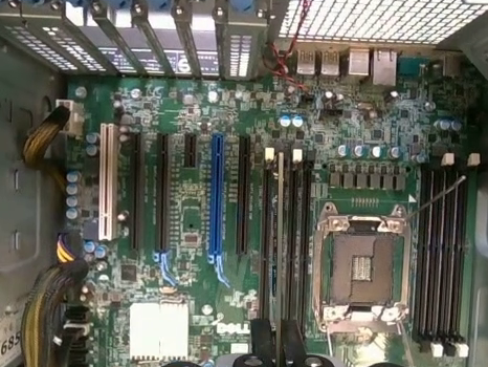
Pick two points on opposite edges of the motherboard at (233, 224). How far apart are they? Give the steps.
Actual size ≈ 31.9 cm
Edge pixels: (66, 227), (473, 221)
Apparent size = sqrt((473 - 66)^2 + (227 - 221)^2) = 407 px
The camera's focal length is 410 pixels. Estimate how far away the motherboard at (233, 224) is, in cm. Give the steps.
Depth = focal length * actual size / apparent size = 410 * 31.9 / 407 = 32.1 cm
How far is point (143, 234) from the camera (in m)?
0.318
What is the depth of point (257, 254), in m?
0.322
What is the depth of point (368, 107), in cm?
31.6
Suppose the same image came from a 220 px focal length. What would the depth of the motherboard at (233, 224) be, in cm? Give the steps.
Depth = focal length * actual size / apparent size = 220 * 31.9 / 407 = 17.2 cm
